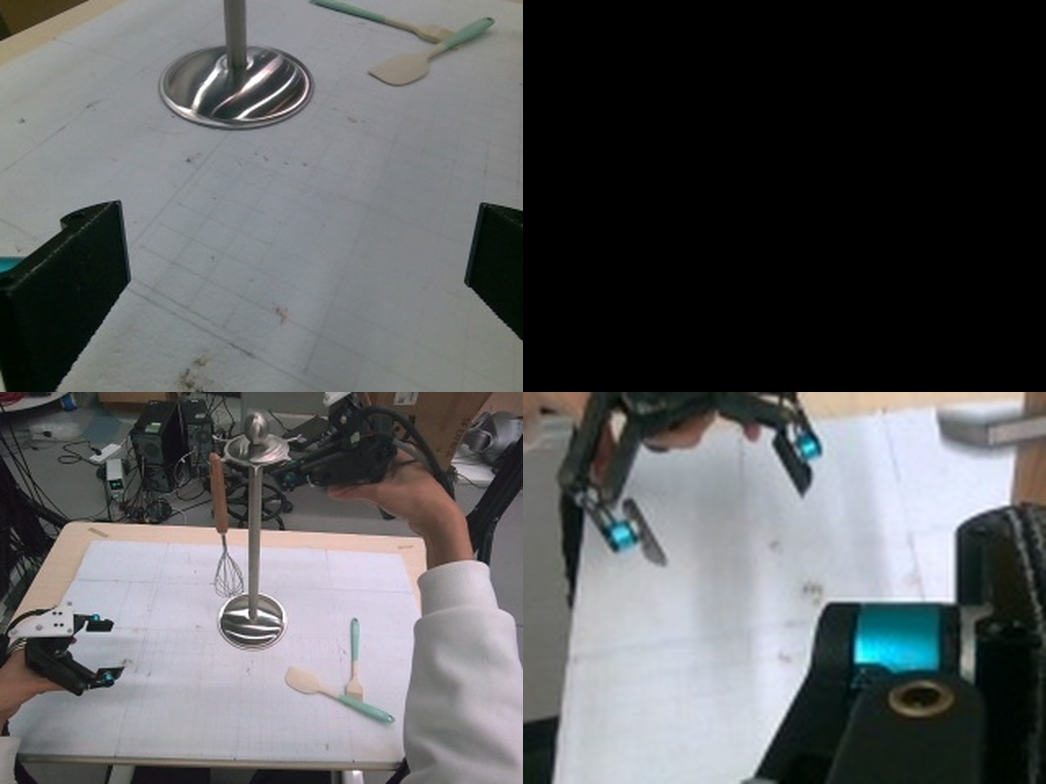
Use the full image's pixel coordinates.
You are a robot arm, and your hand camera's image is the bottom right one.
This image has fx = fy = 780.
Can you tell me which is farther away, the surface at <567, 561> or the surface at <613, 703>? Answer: surface at <567, 561>
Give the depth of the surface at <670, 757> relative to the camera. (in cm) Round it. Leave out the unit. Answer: 51
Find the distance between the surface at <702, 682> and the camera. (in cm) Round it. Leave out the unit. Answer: 54
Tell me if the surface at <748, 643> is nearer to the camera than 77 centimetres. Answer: yes
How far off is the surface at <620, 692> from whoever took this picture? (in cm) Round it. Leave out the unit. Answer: 55
